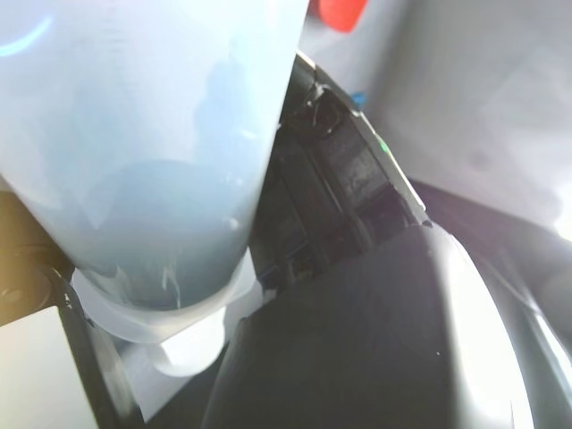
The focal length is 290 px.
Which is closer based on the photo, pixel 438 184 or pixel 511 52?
pixel 511 52

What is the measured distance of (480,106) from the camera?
32.4 centimetres

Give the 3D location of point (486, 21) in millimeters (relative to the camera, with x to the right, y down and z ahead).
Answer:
(171, -187, 265)

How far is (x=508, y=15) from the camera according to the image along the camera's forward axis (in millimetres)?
254

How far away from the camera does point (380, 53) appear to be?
27.1cm

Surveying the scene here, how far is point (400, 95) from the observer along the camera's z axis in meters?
0.36

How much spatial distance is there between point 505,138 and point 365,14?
0.23m

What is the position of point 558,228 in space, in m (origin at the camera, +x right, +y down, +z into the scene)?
(0.328, 0.007, 0.367)

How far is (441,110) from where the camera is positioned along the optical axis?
348 mm

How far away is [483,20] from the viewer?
26.5 cm

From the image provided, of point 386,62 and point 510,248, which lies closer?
point 386,62

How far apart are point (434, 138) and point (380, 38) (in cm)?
17.1

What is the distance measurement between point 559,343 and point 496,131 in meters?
0.33

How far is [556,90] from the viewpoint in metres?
0.28

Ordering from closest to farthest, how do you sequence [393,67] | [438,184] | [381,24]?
[381,24] < [393,67] < [438,184]

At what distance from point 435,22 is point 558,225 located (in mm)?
292

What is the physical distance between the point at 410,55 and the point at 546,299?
0.40 metres

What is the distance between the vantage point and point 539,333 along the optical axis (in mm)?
435

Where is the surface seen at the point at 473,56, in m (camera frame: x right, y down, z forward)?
(0.174, -0.169, 0.292)

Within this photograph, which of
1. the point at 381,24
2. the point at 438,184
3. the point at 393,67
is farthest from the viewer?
the point at 438,184

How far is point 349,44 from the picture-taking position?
0.22 m

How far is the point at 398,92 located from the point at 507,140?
5.41 inches
